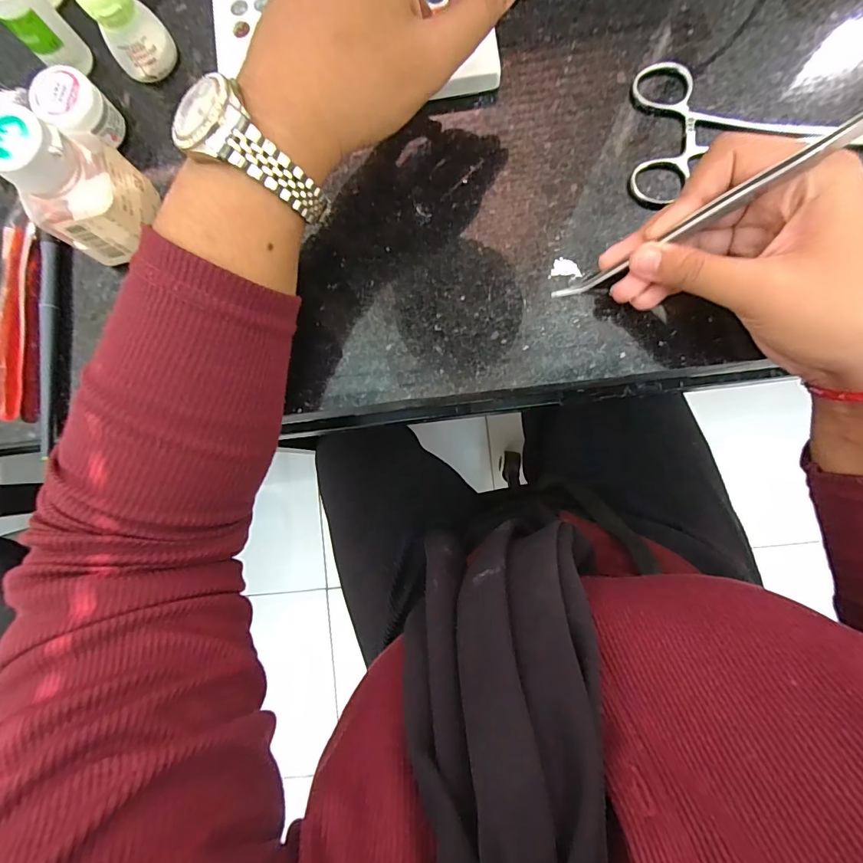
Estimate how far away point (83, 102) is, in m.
0.215
